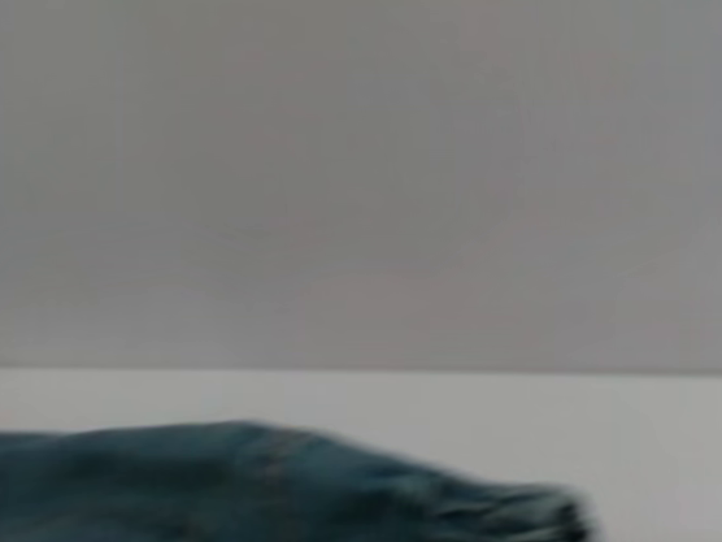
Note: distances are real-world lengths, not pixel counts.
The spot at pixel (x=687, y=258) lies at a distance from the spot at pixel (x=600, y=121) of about 7.3cm.
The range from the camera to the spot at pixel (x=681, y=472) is 31.4cm.
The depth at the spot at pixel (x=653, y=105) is 32.0cm.
